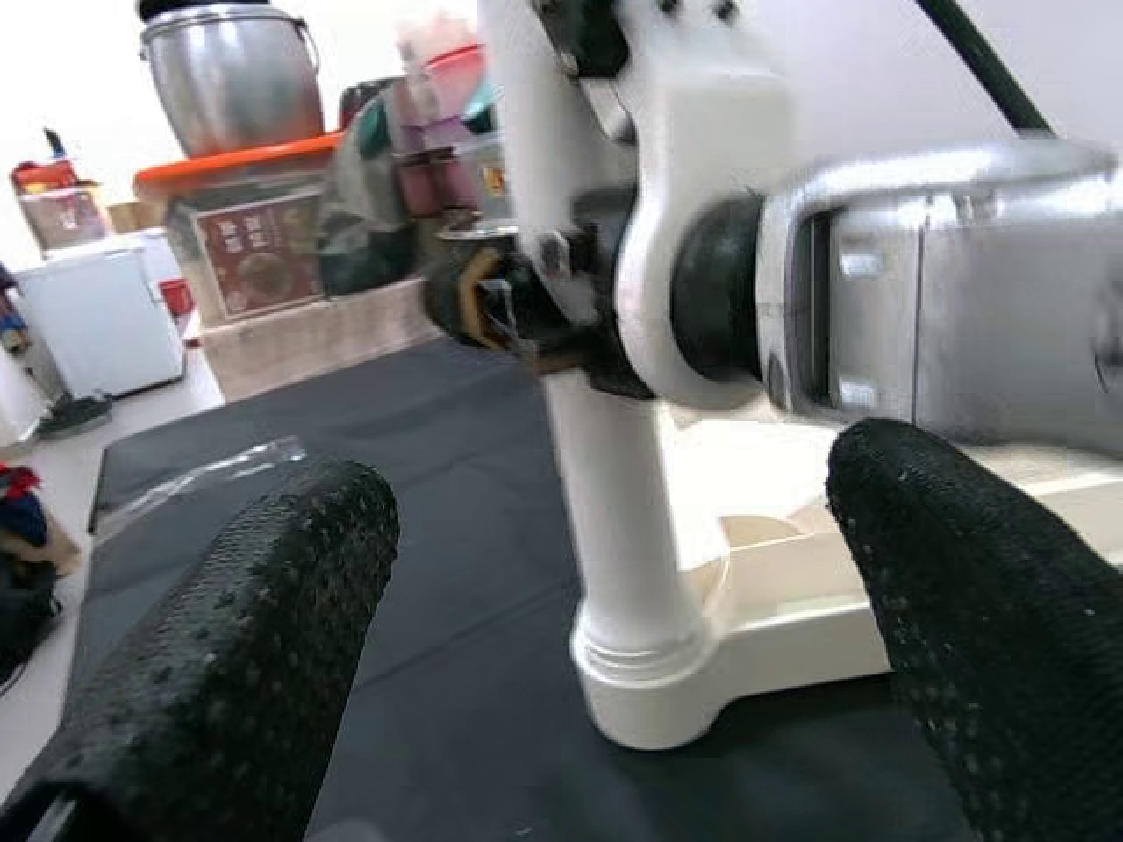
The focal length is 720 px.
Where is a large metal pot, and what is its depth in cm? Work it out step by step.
Location: (232, 65)
Edges: (157, 88), (318, 61)
Apparent size = √((318 - 157)² + (88 - 61)²) = 163 px
True size ≈ 26.6 cm
Distance from the camera = focal length · true size / apparent size = 720 · 26.6 / 163 = 117.5 cm
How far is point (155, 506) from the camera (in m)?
0.54
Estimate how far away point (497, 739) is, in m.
0.28
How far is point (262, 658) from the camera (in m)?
0.06
